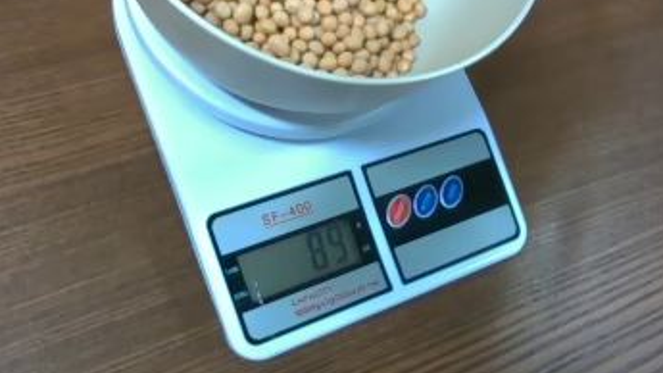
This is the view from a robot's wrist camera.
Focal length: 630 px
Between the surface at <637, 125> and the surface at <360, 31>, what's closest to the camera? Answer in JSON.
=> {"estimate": "surface at <360, 31>"}
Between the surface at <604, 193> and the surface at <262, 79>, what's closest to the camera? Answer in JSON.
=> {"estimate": "surface at <262, 79>"}
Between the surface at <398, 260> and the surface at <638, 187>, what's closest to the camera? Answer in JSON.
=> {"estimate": "surface at <398, 260>"}
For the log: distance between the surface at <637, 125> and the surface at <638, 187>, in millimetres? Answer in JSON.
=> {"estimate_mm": 37}
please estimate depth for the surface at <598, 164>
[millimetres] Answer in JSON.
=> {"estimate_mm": 341}
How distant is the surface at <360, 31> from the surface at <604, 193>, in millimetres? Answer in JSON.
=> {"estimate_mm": 165}
